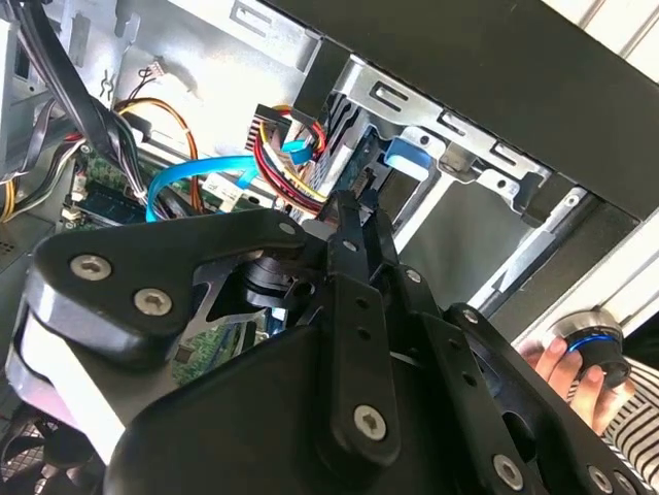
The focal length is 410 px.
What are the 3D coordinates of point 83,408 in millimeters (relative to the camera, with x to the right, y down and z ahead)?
(-38, 26, 64)

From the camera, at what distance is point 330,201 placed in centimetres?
14.6

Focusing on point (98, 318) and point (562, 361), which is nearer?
point (98, 318)

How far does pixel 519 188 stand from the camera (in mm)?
156

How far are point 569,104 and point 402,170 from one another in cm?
5.6

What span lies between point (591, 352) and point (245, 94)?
382mm

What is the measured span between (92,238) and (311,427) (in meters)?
0.052

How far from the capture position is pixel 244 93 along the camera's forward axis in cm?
29.2

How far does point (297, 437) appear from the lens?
0.063 m

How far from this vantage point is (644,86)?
0.122 meters

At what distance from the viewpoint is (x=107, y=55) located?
223 mm

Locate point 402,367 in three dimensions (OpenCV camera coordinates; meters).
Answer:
(0.016, 0.027, 0.089)

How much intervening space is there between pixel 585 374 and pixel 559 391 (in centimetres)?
2.8

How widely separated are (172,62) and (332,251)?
0.237 m

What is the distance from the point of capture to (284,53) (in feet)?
0.400

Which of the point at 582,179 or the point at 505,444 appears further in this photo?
the point at 582,179

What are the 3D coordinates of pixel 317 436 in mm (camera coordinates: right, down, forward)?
(-2, 29, 63)

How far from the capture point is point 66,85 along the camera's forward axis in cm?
16.8

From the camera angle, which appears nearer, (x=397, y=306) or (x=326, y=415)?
(x=326, y=415)

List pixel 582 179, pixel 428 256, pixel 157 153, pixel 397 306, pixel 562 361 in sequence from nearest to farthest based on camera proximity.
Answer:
pixel 397 306, pixel 582 179, pixel 428 256, pixel 157 153, pixel 562 361

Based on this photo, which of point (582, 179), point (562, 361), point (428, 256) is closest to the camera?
point (582, 179)

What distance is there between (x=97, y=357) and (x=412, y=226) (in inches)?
5.15

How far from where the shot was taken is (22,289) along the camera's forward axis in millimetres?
325
